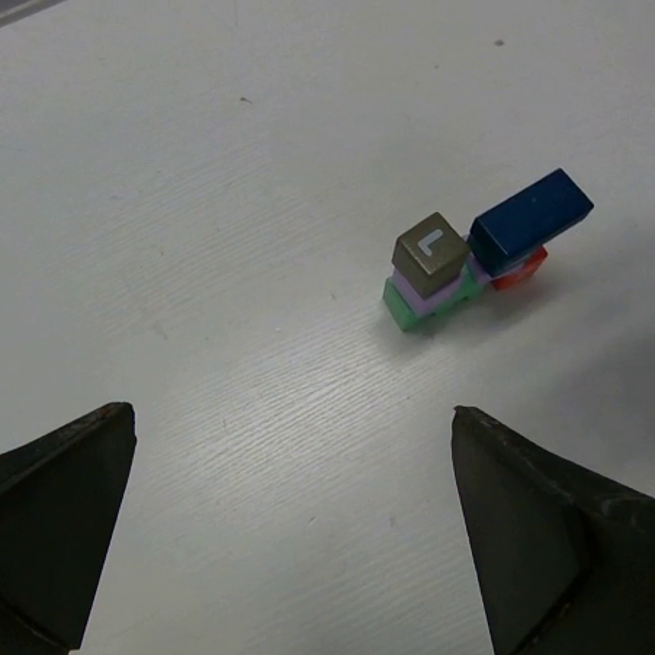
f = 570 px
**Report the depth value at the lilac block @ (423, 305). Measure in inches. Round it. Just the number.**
13

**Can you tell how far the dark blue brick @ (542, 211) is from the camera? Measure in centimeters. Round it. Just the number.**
31

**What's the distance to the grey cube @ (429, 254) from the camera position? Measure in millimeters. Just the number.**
301

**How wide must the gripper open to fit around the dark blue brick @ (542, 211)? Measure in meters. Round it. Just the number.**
0.03

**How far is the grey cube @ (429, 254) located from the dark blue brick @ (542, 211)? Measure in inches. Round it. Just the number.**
3

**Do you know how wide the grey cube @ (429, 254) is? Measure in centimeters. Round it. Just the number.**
4

